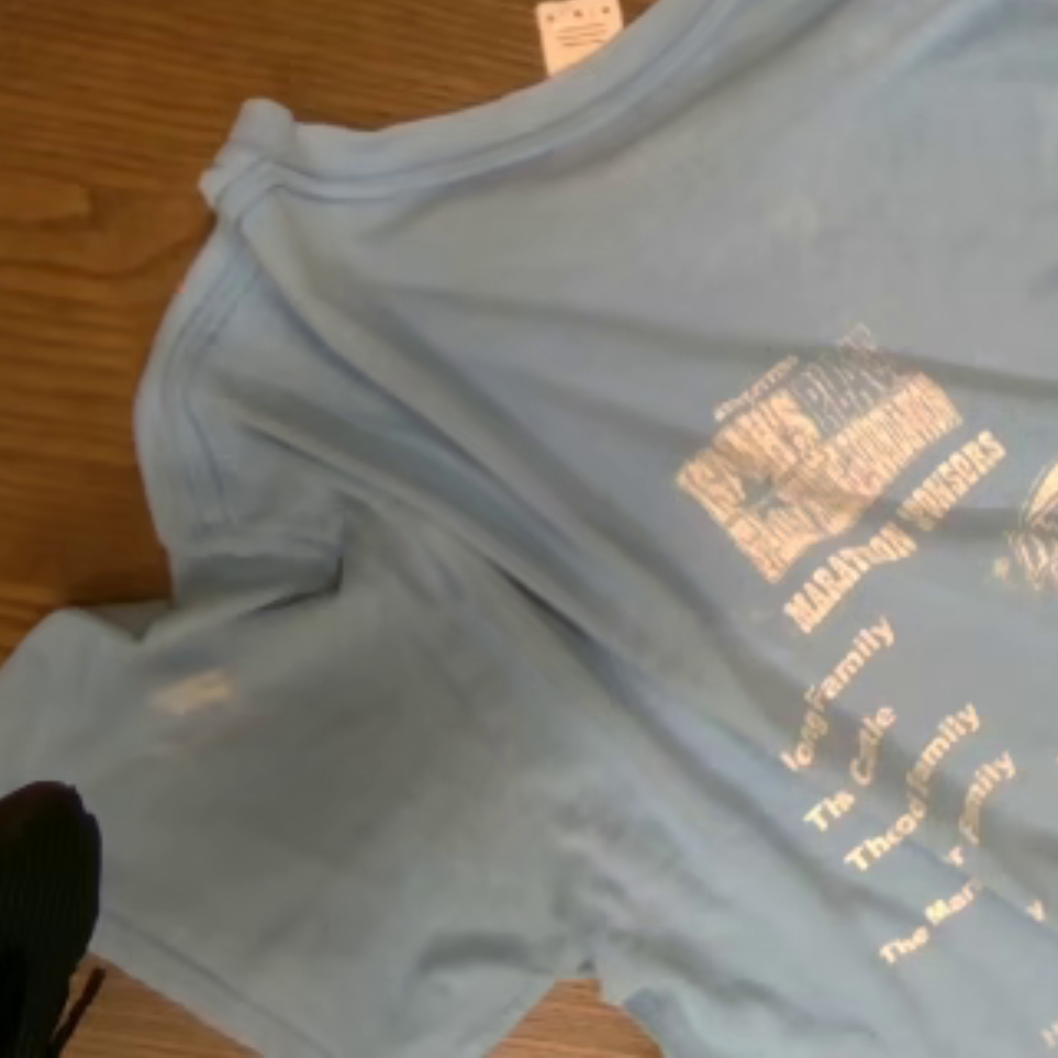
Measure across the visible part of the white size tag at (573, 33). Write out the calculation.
Actual span ≈ 2.6 cm
Edge pixels: (540, 39), (622, 26)
Span in pixels = √((622 - 540)² + (39 - 26)²) = 83 px
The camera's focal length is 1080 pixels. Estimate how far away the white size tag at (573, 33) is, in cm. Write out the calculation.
Depth = focal length · actual span / span in pixels = 1080 · 2.6 / 83 = 33.8 cm
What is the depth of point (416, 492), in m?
0.330
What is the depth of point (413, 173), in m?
0.327
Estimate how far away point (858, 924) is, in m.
0.353
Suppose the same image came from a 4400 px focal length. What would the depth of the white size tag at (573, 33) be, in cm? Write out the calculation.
Depth = focal length · actual span / span in pixels = 4400 · 2.6 / 83 = 137.8 cm
